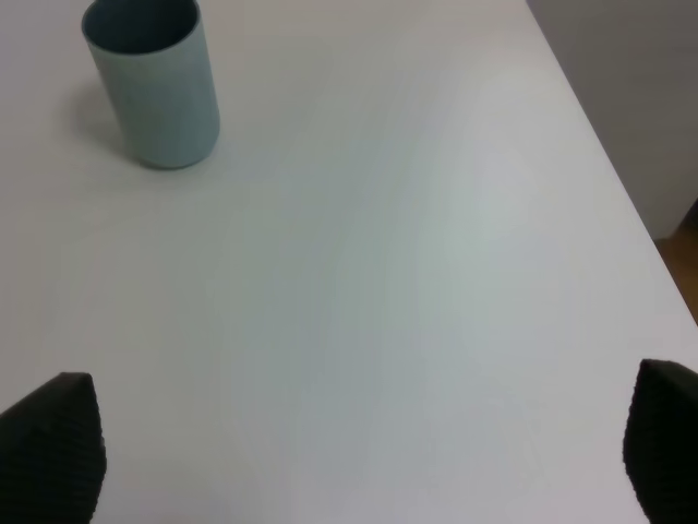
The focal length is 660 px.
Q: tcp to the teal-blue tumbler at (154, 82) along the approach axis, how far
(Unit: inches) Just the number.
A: 12.5
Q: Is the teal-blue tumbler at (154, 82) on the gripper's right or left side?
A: left
